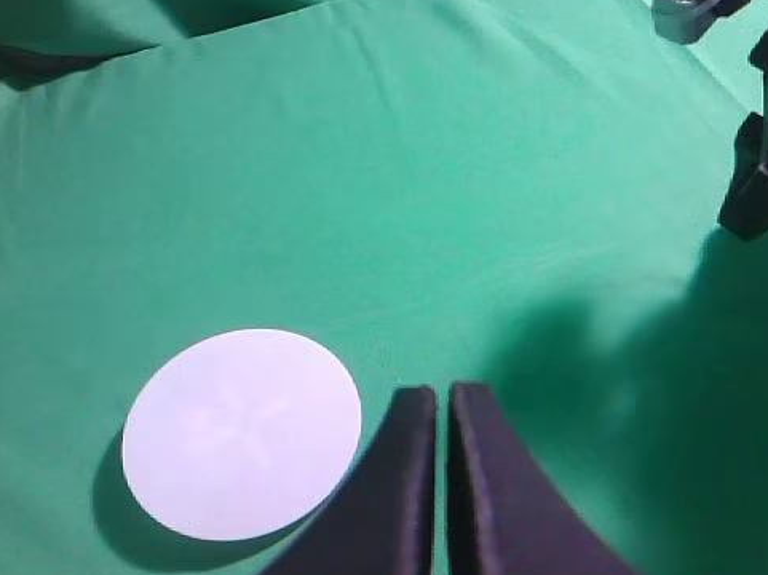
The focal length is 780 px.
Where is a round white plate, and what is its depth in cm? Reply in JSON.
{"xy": [241, 433], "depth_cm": 39.9}
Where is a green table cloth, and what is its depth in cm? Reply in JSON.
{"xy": [451, 176], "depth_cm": 52.1}
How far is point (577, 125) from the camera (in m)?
0.540
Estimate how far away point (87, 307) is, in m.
0.483
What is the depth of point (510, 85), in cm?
58.0
